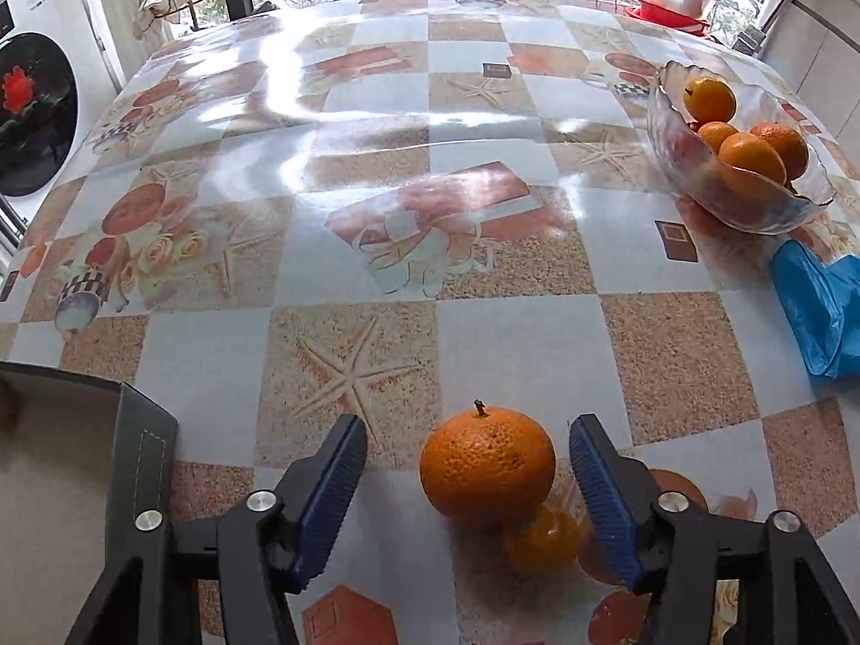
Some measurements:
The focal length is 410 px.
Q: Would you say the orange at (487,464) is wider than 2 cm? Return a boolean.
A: true
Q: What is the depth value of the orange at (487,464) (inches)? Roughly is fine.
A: 4 in
